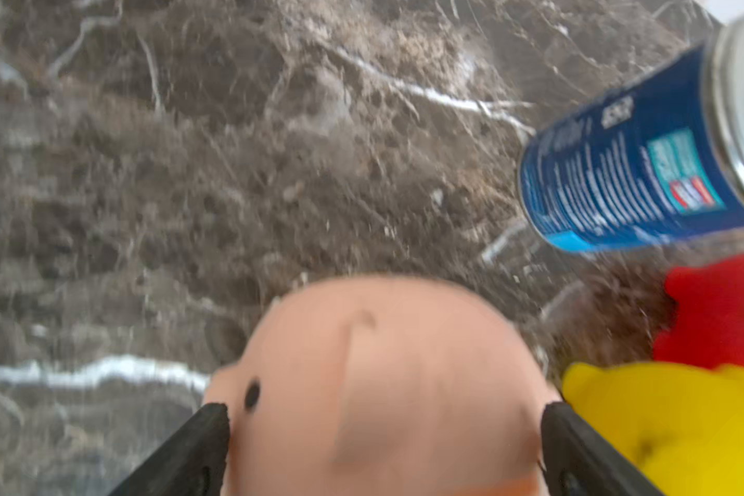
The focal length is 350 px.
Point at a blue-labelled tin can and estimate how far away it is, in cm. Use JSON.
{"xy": [721, 143], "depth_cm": 12.6}
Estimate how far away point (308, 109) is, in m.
0.191
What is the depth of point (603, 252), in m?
0.244
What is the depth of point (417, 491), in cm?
8.4
